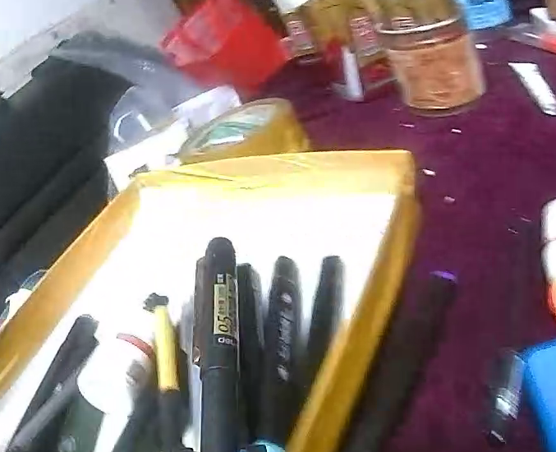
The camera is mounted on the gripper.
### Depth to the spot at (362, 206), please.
33.7 cm

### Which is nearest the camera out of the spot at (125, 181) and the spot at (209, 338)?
the spot at (209, 338)

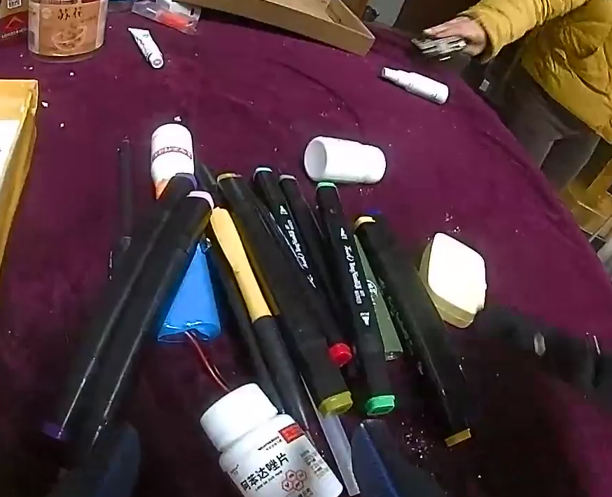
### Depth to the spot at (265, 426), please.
14.6 cm

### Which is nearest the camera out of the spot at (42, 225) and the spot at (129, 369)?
the spot at (129, 369)

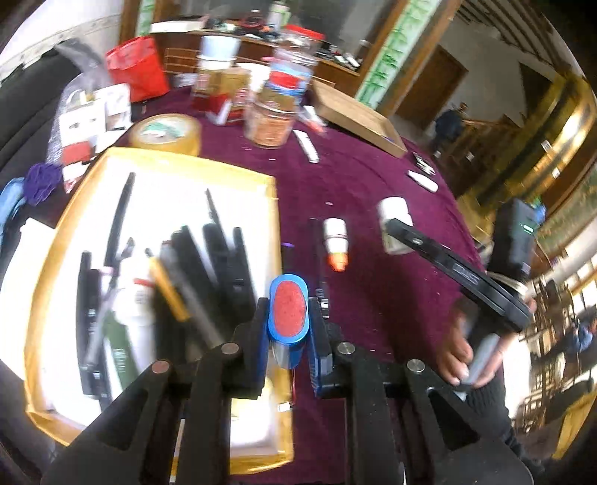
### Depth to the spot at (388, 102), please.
110.1 cm

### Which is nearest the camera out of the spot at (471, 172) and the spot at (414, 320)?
the spot at (414, 320)

